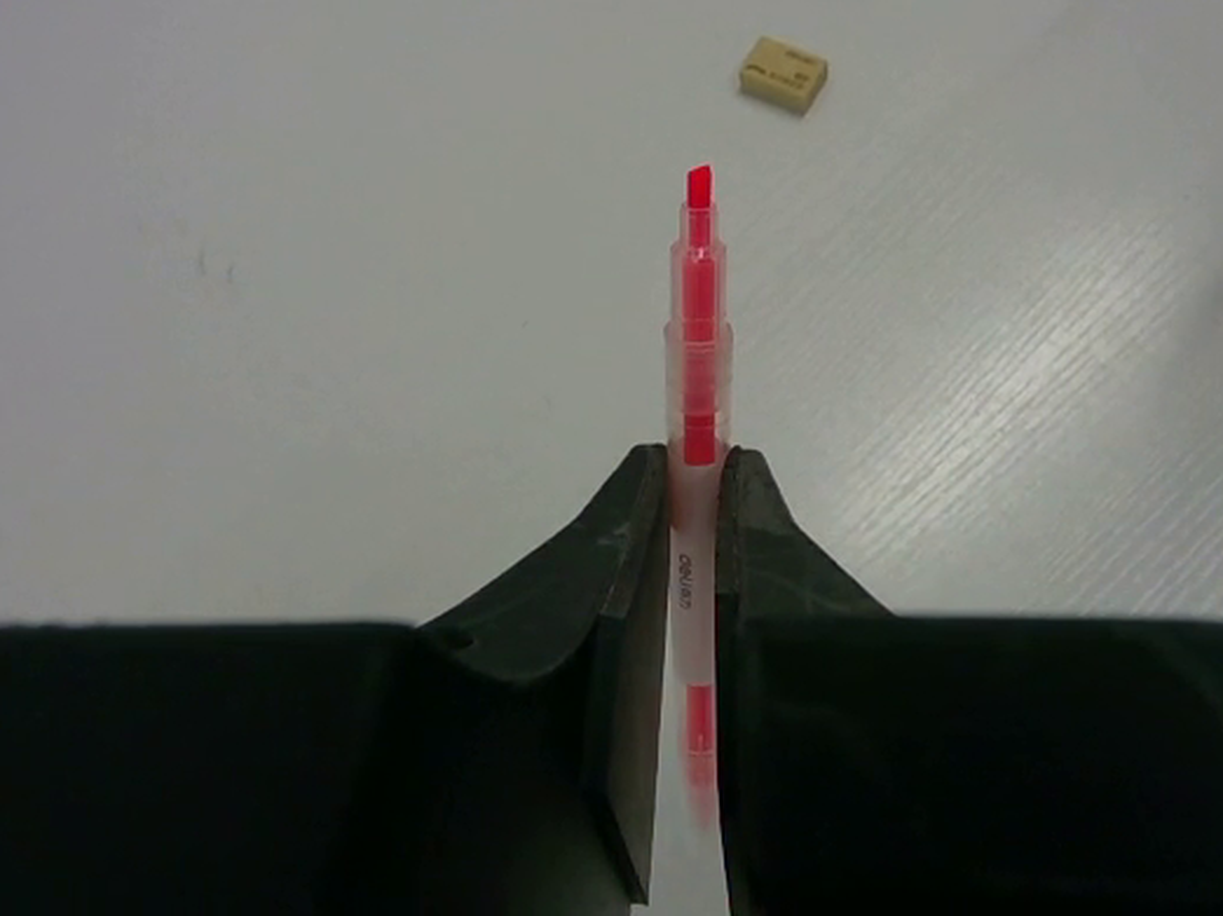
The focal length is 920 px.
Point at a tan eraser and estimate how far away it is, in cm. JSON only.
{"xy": [783, 73], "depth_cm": 38.5}
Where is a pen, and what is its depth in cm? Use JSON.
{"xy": [701, 340], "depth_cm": 13.0}
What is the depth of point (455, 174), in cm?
39.9
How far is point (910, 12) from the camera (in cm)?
40.1
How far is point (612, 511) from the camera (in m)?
0.112
